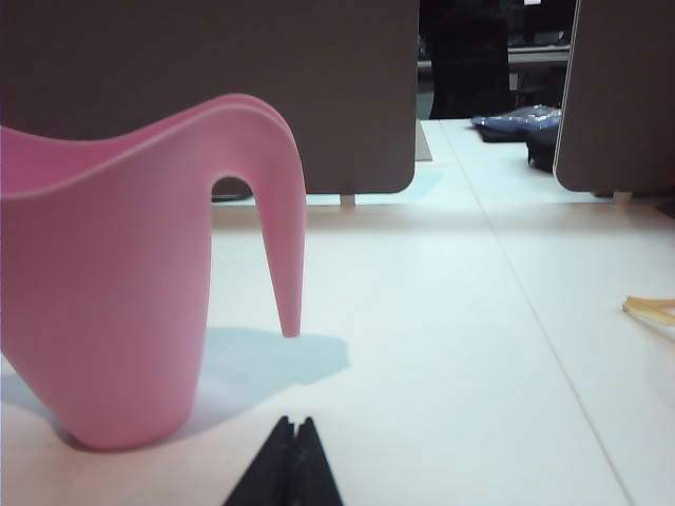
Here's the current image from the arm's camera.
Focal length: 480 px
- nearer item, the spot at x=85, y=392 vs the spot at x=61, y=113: The spot at x=85, y=392
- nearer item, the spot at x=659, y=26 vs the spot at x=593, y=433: The spot at x=593, y=433
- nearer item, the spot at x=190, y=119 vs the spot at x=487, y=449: The spot at x=190, y=119
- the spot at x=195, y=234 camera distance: 272 mm
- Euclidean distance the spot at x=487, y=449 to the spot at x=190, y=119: 266 mm
